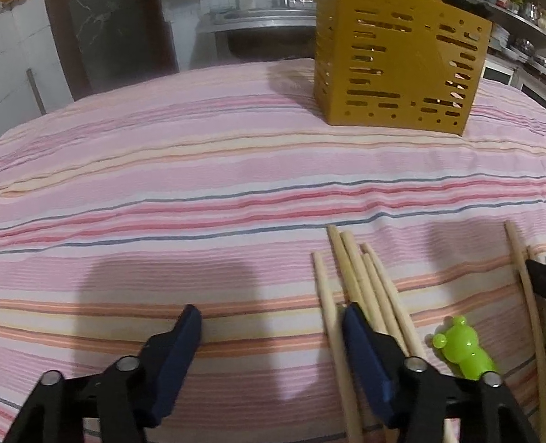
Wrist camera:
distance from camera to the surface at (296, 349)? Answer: 109 mm
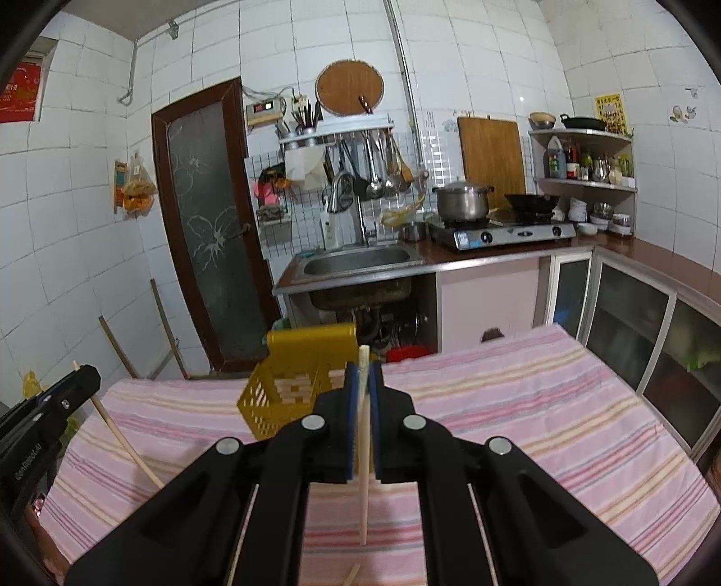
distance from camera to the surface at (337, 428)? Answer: 75 mm
